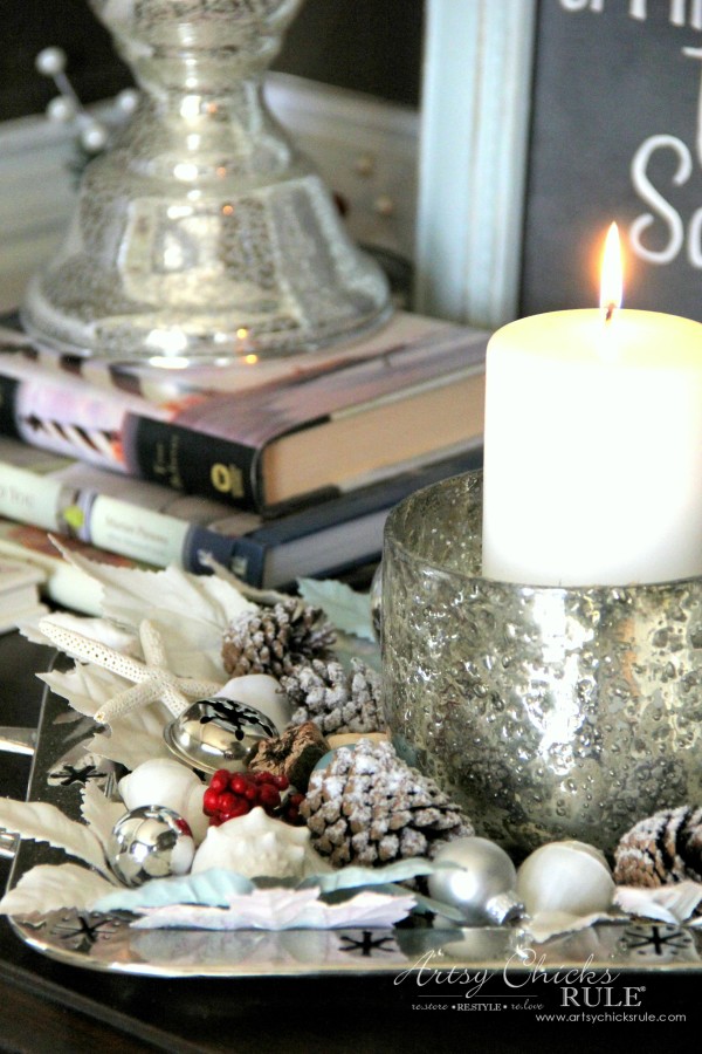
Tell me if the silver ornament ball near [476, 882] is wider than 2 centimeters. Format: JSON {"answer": true}
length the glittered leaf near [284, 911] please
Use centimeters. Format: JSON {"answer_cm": 9}
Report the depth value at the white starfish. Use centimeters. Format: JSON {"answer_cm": 82}
